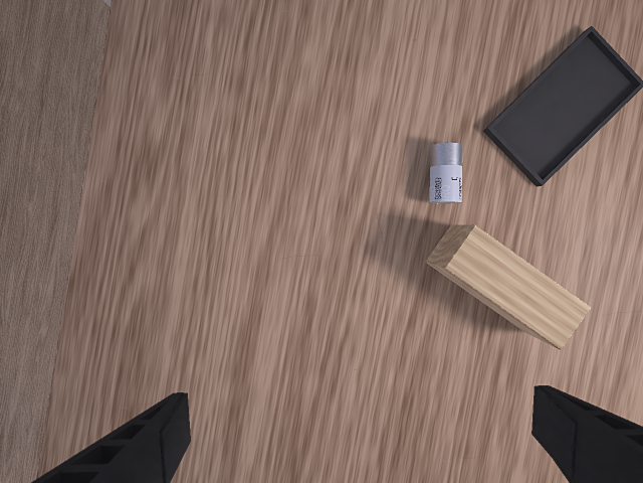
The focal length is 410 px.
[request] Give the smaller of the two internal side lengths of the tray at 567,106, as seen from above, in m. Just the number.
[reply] 0.08
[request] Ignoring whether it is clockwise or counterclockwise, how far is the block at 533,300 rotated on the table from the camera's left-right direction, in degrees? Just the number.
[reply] 35
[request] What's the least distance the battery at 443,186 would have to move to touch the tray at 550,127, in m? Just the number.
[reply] 0.04
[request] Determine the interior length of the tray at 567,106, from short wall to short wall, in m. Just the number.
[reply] 0.15
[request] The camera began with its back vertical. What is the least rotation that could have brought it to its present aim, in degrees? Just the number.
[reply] 88
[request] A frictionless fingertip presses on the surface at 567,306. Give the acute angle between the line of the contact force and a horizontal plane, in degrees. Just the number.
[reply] 90
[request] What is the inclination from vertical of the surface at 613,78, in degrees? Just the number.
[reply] 90
